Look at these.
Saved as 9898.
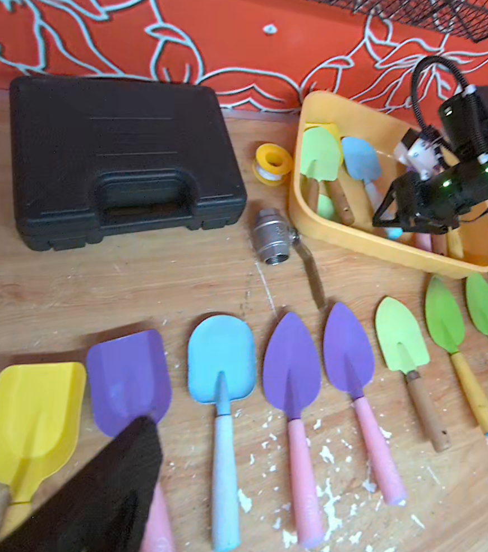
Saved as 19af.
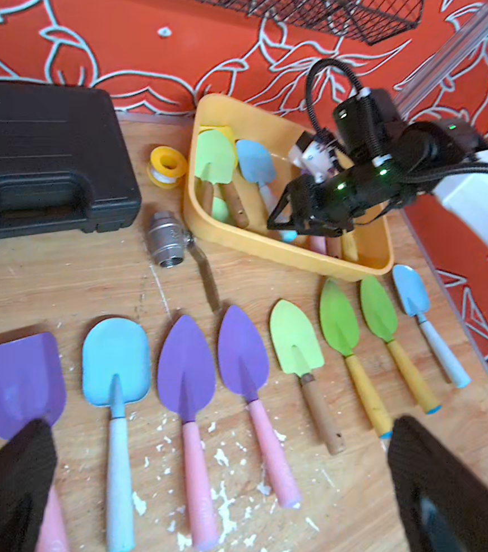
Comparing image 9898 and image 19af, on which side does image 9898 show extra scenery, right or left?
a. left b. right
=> a
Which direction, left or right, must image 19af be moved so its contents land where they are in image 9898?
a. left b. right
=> b
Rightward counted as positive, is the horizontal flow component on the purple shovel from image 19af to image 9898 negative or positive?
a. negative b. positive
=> b
